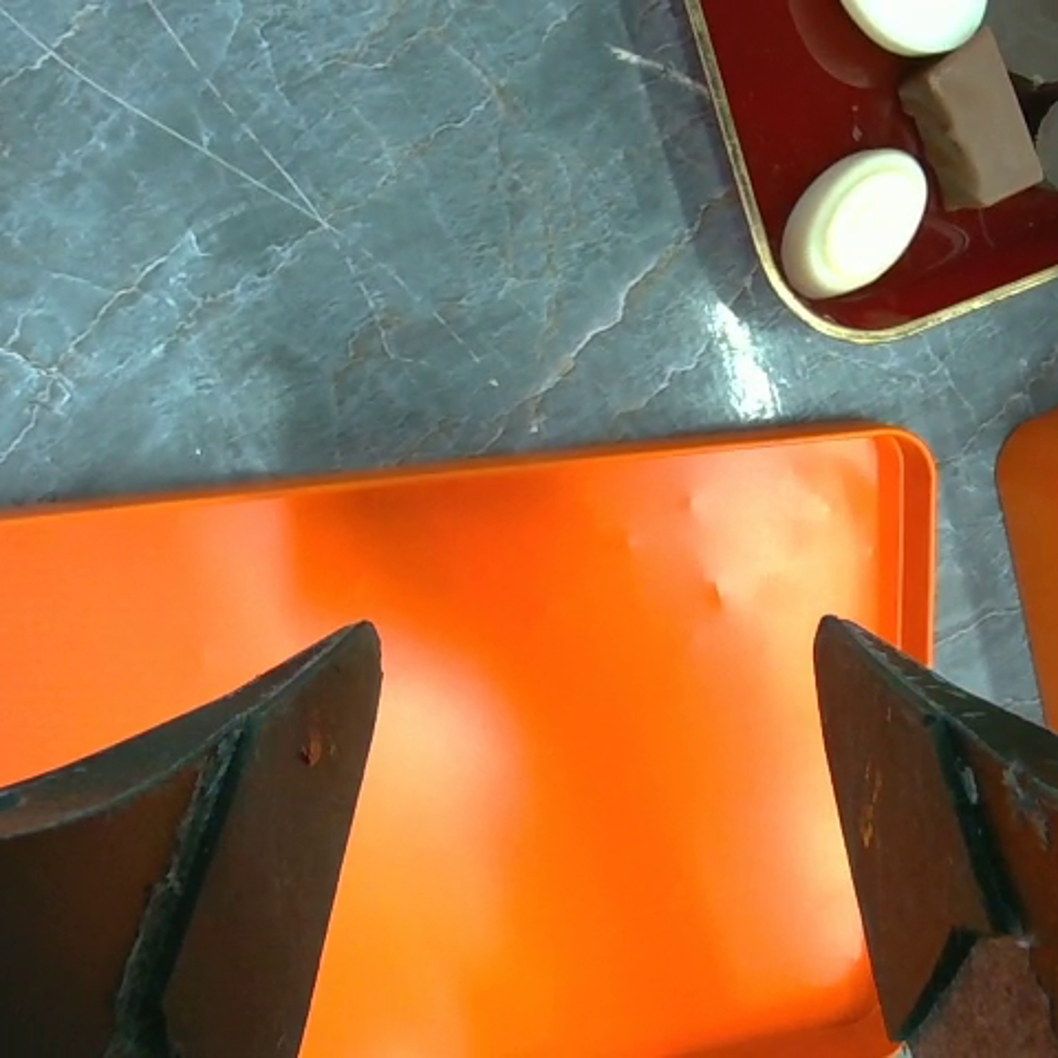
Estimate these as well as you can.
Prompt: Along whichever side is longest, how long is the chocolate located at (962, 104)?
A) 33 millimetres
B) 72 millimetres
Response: A

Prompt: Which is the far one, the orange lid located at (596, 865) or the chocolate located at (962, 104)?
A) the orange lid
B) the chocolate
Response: A

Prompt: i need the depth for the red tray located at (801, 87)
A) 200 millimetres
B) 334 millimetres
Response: A

